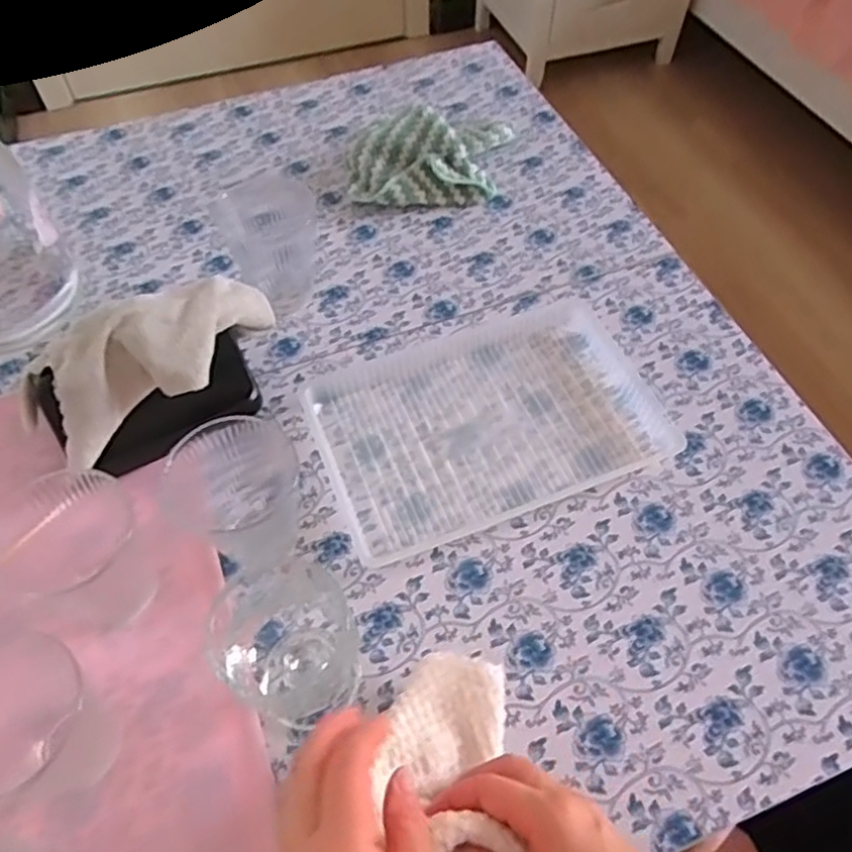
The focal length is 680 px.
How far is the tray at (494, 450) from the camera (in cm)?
50.6
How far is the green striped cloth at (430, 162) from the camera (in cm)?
66.4
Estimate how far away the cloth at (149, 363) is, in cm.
46.0
